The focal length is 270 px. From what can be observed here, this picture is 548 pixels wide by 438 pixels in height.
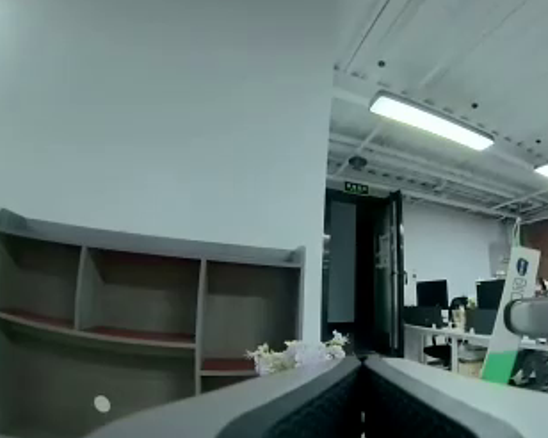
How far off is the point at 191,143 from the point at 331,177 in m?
2.746

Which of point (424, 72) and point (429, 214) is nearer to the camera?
point (424, 72)

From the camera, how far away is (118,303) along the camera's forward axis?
733 millimetres

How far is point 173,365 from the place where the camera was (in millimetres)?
711

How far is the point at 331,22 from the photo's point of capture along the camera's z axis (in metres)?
1.163

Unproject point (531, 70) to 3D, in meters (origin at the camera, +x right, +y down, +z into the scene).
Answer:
(1.920, -1.250, 1.316)

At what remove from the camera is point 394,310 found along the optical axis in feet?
10.063

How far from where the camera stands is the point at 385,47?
1.641m

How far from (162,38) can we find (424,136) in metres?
2.547

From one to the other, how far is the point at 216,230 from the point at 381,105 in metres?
1.455

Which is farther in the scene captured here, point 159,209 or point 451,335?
point 451,335

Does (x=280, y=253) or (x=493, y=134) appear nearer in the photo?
(x=280, y=253)

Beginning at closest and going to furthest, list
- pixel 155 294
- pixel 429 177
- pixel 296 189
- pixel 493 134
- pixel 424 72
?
1. pixel 155 294
2. pixel 296 189
3. pixel 424 72
4. pixel 493 134
5. pixel 429 177

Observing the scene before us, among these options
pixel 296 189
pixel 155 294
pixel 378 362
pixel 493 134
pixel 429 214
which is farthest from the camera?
pixel 429 214

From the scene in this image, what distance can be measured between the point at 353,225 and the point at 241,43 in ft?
10.821

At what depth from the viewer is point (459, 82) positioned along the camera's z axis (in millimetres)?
1730

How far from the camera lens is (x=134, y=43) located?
94.0cm

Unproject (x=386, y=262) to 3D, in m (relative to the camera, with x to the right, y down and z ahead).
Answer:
(1.509, 0.604, 3.378)

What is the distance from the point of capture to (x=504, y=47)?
125.7cm

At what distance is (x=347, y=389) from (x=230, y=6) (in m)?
1.422

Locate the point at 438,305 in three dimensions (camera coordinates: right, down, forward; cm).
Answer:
(191.6, 106.4, 269.3)

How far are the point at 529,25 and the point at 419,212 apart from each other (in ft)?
10.165

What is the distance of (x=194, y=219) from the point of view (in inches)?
32.34
